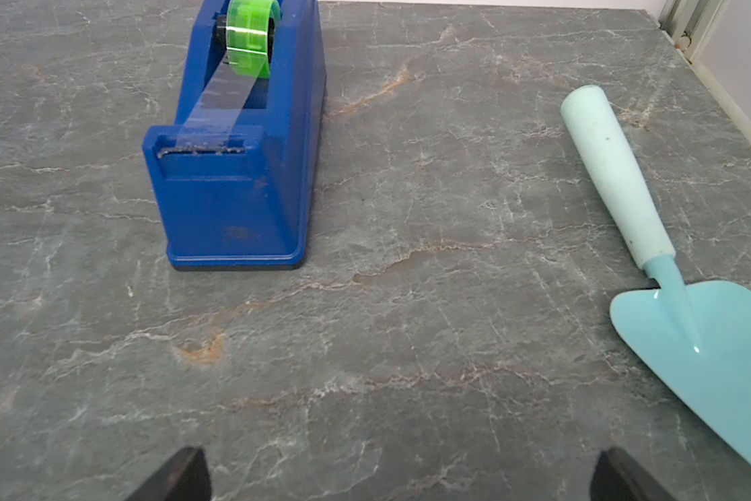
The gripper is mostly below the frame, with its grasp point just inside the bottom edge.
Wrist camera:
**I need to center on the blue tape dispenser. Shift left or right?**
Pretty sure it's left.

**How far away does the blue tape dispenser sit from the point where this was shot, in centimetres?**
Looks like 17.1 centimeters.

